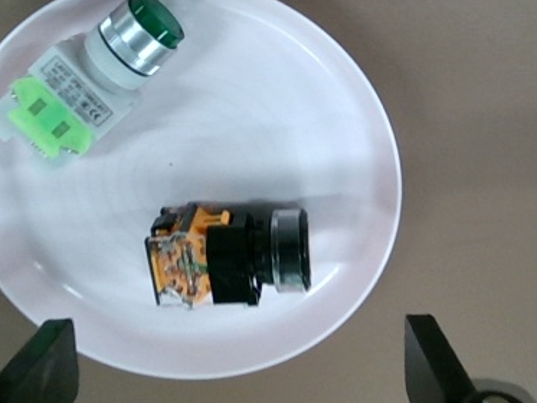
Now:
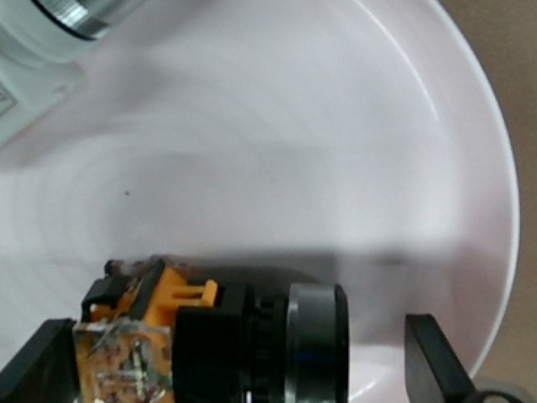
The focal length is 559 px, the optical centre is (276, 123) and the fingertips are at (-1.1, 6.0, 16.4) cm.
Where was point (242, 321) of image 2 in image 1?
[245, 231]
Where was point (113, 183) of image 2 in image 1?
[162, 158]
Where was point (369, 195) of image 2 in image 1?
[315, 151]
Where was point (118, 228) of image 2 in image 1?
[167, 185]
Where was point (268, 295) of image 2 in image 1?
[260, 218]
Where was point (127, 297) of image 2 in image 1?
[176, 225]
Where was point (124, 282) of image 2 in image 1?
[173, 217]
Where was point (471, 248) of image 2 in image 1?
[377, 177]
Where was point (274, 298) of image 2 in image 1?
[263, 219]
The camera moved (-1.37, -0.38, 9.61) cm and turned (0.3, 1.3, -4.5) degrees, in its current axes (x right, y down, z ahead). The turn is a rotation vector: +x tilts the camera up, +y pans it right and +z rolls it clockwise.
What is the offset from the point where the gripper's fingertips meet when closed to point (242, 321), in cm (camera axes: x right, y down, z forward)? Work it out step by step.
In image 1: (245, 231)
Lens distortion: small
Corrected for the turn = (245, 231) rotated by (-0.3, -1.3, 4.5) degrees = (224, 231)
Shift in y = 231 - 321 = -90 px
Pixels from centre = 231 - 123 = 108 px
Depth = (focal length * move down - pixels from centre * move ahead) / shift = (559 * (-0.38) - 108 * 9.61) / (-90) = (-212.42 - 1037.88) / (-90) = -1250.3 / (-90) = 13.9 cm
Right of the camera = (x - centre x) * depth / focal length = (242 - 276) * 13.9 / 559 = -0.8 cm
Down from the camera = (y - centre y) * depth / focal length = (321 - 123) * 13.9 / 559 = 4.9 cm
From the fingertips = (right, down, depth) - fingertips = (-0.8, 4.9, 13.9) - (-1.1, 6.0, 16.4) = (0.3, -1.1, -2.5) cm
Between the fingers? maybe
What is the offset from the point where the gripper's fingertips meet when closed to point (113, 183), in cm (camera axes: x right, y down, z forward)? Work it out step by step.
In image 1: (162, 158)
Lens distortion: small
Corrected for the turn = (162, 158) rotated by (-0.3, -1.3, 4.5) degrees = (146, 152)
Shift in x = 146 - 113 = 33 px
Pixels from centre = 146 - 276 = -130 px
Depth = (focal length * move right - pixels from centre * move ahead) / shift = (559 * (-1.37) - (-130) * 9.61) / 33 = (-765.83 - (-1249.3)) / 33 = 483.47 / 33 = 14.7 cm
Right of the camera = (x - centre x) * depth / focal length = (113 - 276) * 14.7 / 559 = -4.3 cm
Down from the camera = (y - centre y) * depth / focal length = (183 - 123) * 14.7 / 559 = 1.6 cm
From the fingertips = (right, down, depth) - fingertips = (-4.3, 1.6, 14.7) - (-1.1, 6.0, 16.4) = (-3.2, -4.4, -1.7) cm
Between the fingers? no
